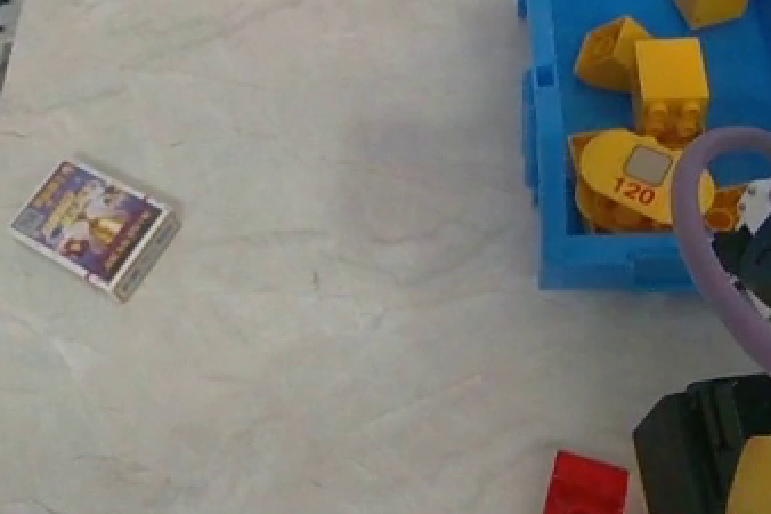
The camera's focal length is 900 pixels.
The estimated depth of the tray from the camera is 411 mm.
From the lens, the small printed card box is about 525 mm away.
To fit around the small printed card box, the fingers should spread 61 mm.
